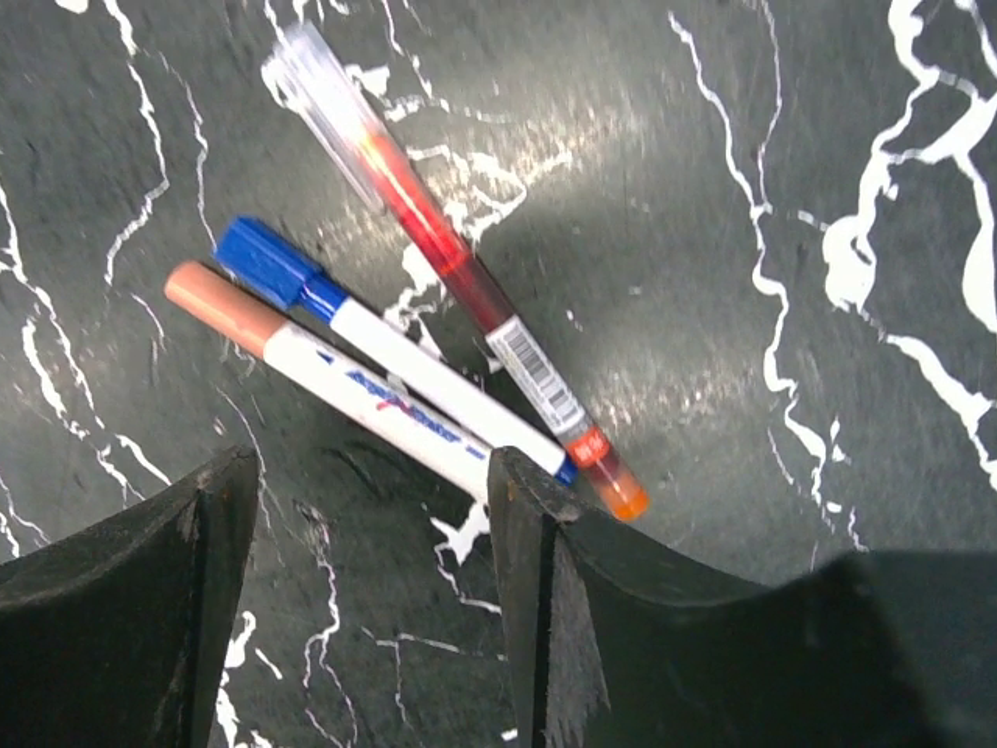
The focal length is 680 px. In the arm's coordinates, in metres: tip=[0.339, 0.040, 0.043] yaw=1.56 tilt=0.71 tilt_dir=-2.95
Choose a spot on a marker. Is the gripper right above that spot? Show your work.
Marker: at (429, 437)
Going straight down, the gripper lands at: (388, 434)
Gap right in the picture ≈ 0.011 m
Gap up in the picture ≈ 0.000 m
Picture right, in the arm's axes = (cos(yaw), sin(yaw)) = (cos(1.56), sin(1.56)) = (0.011, 1.000)
Picture up, in the arm's axes = (-sin(yaw), cos(yaw)) = (-1.000, 0.011)
Move = gap right · picture right + gap up · picture up = 0.011 · (0.011, 1.000) + 0.000 · (-1.000, 0.011) = (0.000, 0.011) m
Target = tip + move = (0.339, 0.040) + (0.000, 0.011) = (0.339, 0.051) m
Length of the move = √(0.000² + 0.011²) = 0.011 m
Lined up (within 0.02 m)? 0.011 < 0.02, so yes
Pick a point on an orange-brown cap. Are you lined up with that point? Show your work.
Orange-brown cap: at (217, 303)
Going straight down, the gripper lands at: (388, 434)
Gap right in the picture ≈ -0.042 m
Gap up in the picture ≈ 0.034 m
Picture right, in the arm's axes = (cos(yaw), sin(yaw)) = (cos(1.56), sin(1.56)) = (0.011, 1.000)
Picture up, in the arm's axes = (-sin(yaw), cos(yaw)) = (-1.000, 0.011)
Move = gap right · picture right + gap up · picture up = -0.042 · (0.011, 1.000) + 0.034 · (-1.000, 0.011) = (-0.034, -0.042) m
Target = tip + move = (0.339, 0.040) + (-0.034, -0.042) = (0.305, -0.002) m
Length of the move = √((-0.034)² + (-0.042)²) = 0.054 m
Lined up (within 0.02 m)? 0.054 ≥ 0.02, so no
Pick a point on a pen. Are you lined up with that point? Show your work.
Pen: at (304, 70)
Going straight down, the gripper lands at: (388, 434)
Gap right in the picture ≈ -0.018 m
Gap up in the picture ≈ 0.088 m
Picture right, in the arm's axes = (cos(yaw), sin(yaw)) = (cos(1.56), sin(1.56)) = (0.011, 1.000)
Picture up, in the arm's axes = (-sin(yaw), cos(yaw)) = (-1.000, 0.011)
Move = gap right · picture right + gap up · picture up = -0.018 · (0.011, 1.000) + 0.088 · (-1.000, 0.011) = (-0.088, -0.017) m
Target = tip + move = (0.339, 0.040) + (-0.088, -0.017) = (0.251, 0.023) m
Length of the move = √((-0.088)² + (-0.017)²) = 0.090 m
Lined up (within 0.02 m)? 0.090 ≥ 0.02, so no
